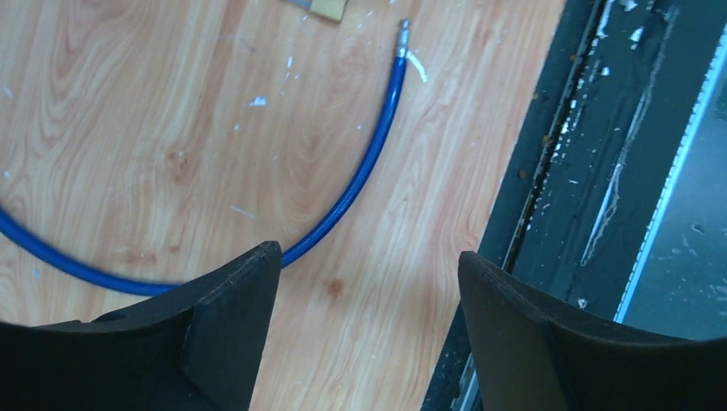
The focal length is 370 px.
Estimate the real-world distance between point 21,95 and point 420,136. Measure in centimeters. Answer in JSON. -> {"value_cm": 32.2}
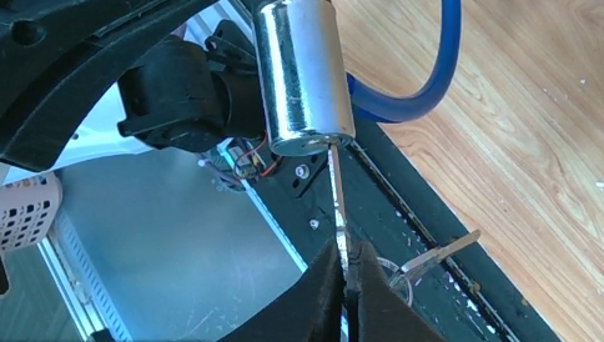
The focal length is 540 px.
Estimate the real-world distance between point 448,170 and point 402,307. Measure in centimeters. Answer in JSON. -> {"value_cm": 34.2}
